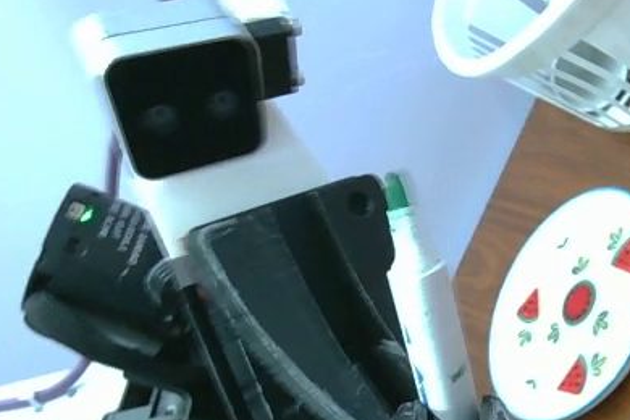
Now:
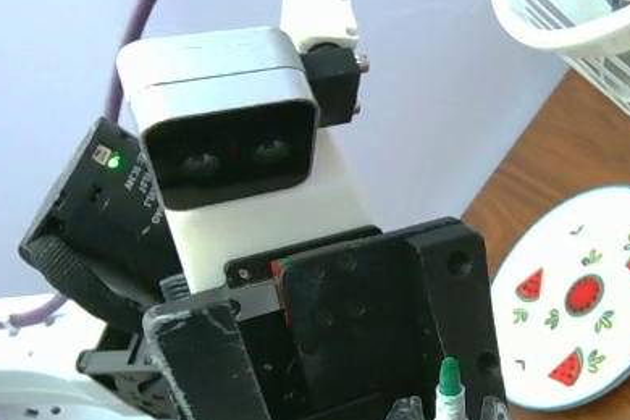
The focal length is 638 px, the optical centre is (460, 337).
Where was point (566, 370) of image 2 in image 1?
[573, 380]
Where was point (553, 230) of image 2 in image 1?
[541, 247]
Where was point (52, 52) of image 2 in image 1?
[58, 182]
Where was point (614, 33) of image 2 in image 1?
[538, 40]
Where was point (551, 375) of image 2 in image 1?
[560, 388]
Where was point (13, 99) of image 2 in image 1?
[31, 230]
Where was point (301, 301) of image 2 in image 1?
moved
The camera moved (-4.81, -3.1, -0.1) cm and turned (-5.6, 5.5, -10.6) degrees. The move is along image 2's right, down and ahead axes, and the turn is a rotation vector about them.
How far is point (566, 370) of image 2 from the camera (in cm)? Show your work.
In image 1: (573, 380)
Lens distortion: small
Corrected for the turn = (573, 380) rotated by (5.6, -5.5, 10.6) degrees = (507, 332)
Disparity in x = 507 - 566 = -59 px
Pixels from centre = 507 - 460 = 47 px
Depth = (focal length × move right - pixels from centre × move ahead) / disparity = (638 × (-4.81) - 47 × (-0.1)) / (-59) = (-3068.78 - (-4.7)) / (-59) = -3064.08 / (-59) = 51.9 cm
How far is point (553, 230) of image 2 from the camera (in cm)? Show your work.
In image 1: (541, 247)
Lens distortion: small
Corrected for the turn = (541, 247) rotated by (5.6, -5.5, 10.6) degrees = (502, 195)
Disparity in x = 502 - 553 = -51 px
Pixels from centre = 502 - 460 = 42 px
Depth = (focal length × move right - pixels from centre × move ahead) / disparity = (638 × (-4.81) - 42 × (-0.1)) / (-51) = (-3068.78 - (-4.2)) / (-51) = -3064.58 / (-51) = 60.1 cm
